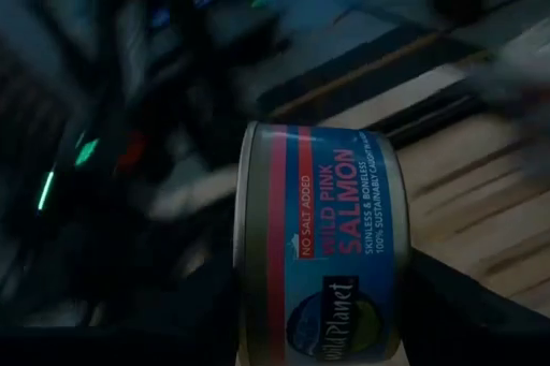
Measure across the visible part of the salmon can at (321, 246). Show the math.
Actual span ~ 4.2 cm
Opposite edges: (233, 246), (409, 246)
Apparent span = 409 - 233 = 176 px
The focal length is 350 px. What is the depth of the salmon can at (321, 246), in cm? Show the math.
Distance = focal length * actual span / apparent span = 350 * 4.2 / 176 = 8.4 cm
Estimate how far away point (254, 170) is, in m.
0.087
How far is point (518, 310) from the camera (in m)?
0.064
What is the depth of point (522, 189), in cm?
23.6
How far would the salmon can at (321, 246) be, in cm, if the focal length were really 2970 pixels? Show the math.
Distance = focal length * actual span / apparent span = 2970 * 4.2 / 176 = 70.9 cm
